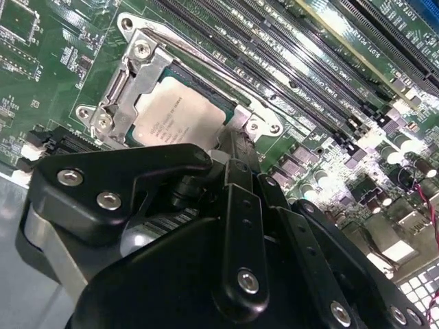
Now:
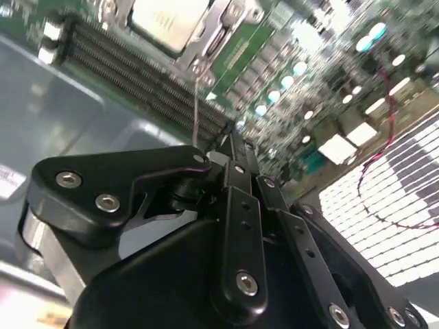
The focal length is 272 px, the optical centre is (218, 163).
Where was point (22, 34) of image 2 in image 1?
out of view
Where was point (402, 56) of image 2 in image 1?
[434, 171]
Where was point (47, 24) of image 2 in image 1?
[26, 145]
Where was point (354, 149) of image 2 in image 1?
[391, 265]
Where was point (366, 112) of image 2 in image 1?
[398, 223]
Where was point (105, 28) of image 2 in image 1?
[98, 143]
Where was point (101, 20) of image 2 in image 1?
[93, 135]
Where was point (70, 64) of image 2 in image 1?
hidden
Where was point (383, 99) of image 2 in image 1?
[417, 210]
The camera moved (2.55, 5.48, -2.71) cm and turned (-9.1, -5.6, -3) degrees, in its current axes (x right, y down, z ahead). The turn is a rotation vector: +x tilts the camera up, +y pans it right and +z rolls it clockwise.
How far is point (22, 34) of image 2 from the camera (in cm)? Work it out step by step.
Same point in image 1: out of view, so can't triangulate
Depth by eye ≈ 20.7 cm
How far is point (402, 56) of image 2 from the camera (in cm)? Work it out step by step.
Same point in image 1: (434, 171)
Lens distortion: small
Corrected for the turn = (434, 171) rotated by (9.1, 5.6, 3) degrees = (483, 140)
Parallax in y = 140 − 56 = 84 px
Pixels from centre = 140 − 163 = -23 px
Depth = (focal length × move down − pixels from centre × move ahead) / parallax = (272 × 5.48 − (-23) × (-2.71)) / 84 = (1490.56 − 62.33) / 84 = 1428.23 / 84 = 17.0 cm
